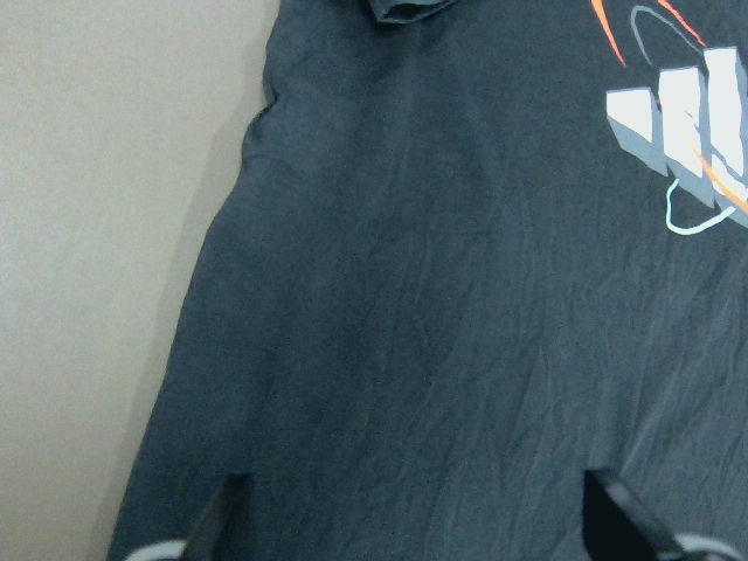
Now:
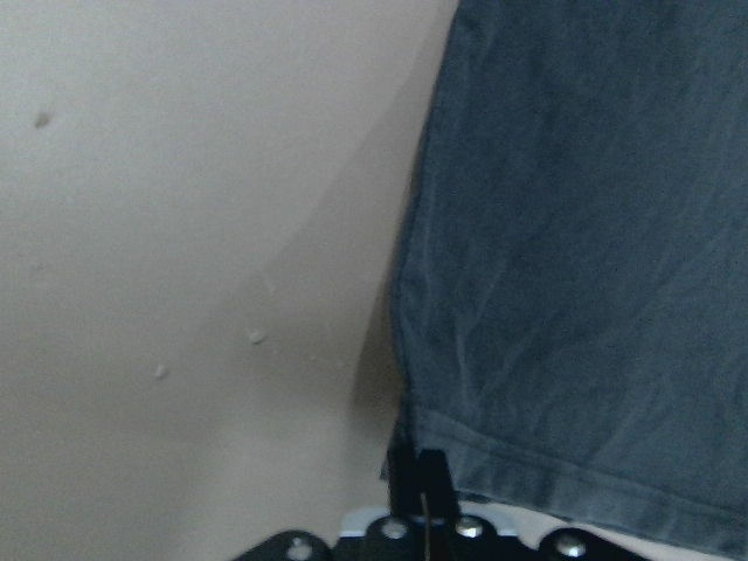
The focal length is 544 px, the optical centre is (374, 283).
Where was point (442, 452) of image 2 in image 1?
out of view
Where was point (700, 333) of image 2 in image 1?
out of view
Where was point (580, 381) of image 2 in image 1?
out of view
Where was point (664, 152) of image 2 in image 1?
out of view
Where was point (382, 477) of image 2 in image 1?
out of view
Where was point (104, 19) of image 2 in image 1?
out of view
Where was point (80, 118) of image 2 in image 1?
out of view
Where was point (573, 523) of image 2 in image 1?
out of view
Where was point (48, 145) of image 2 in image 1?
out of view
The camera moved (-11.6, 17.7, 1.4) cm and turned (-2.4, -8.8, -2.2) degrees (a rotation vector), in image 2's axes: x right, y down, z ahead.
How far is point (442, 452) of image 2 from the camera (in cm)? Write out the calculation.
In image 1: out of view, so can't triangulate
Depth ≈ 14.7 cm
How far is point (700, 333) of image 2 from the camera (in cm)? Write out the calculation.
In image 1: out of view, so can't triangulate
Depth ≈ 20.2 cm
